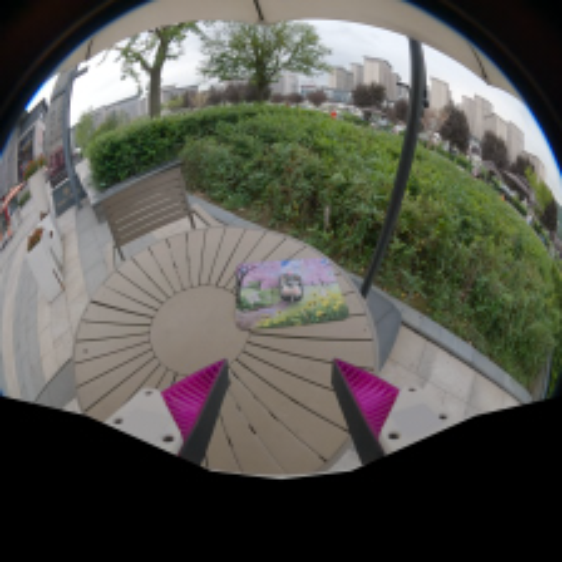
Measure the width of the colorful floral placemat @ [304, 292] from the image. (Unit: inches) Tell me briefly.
Just about 10.3 inches.

